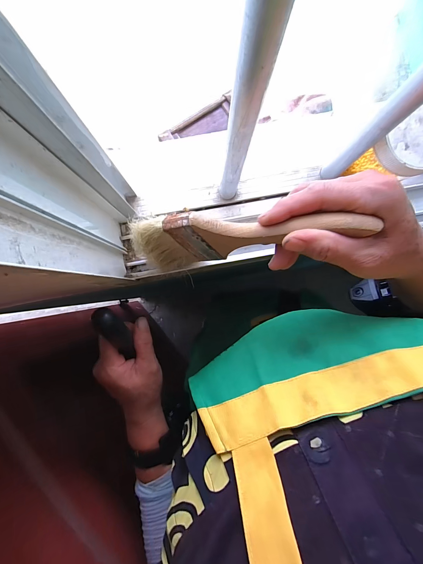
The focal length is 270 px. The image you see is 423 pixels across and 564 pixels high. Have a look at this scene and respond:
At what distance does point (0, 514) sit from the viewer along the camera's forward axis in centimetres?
28.6

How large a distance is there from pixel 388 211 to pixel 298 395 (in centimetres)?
14.9

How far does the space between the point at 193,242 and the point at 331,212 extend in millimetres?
112

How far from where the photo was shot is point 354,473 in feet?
0.565

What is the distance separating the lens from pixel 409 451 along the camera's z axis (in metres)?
0.169

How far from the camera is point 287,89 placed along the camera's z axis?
0.825 m

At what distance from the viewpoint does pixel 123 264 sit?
0.959 feet

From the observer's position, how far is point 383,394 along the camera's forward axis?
0.195 metres

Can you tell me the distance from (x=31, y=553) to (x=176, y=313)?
111.7cm

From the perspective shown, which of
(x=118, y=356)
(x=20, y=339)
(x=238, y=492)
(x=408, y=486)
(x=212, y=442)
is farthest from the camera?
(x=20, y=339)

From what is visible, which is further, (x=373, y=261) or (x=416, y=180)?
(x=416, y=180)

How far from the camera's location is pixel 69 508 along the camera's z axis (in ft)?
1.127

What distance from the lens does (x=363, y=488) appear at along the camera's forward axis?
0.163 meters

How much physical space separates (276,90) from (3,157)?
936mm

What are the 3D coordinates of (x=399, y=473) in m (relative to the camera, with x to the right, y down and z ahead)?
(0.113, 0.115, 0.163)

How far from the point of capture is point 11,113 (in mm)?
120

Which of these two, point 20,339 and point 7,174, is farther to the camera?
point 20,339

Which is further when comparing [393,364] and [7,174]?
[393,364]

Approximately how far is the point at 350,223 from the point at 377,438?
0.145 metres

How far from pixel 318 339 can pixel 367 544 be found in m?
0.141

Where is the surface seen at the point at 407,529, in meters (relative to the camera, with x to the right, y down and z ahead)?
(0.102, 0.128, 0.141)

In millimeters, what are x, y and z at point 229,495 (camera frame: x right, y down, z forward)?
(13, 151, 193)

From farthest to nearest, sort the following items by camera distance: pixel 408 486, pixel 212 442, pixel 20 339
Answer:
pixel 20 339
pixel 212 442
pixel 408 486
